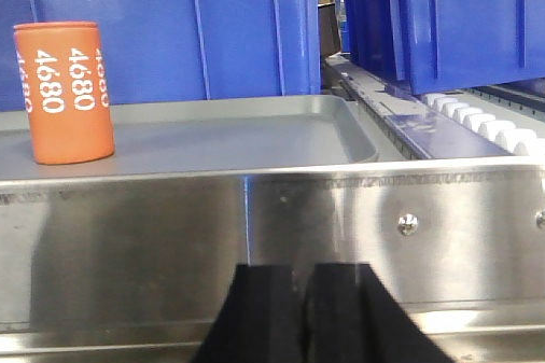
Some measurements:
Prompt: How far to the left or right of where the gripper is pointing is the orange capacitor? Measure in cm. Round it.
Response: 14cm left

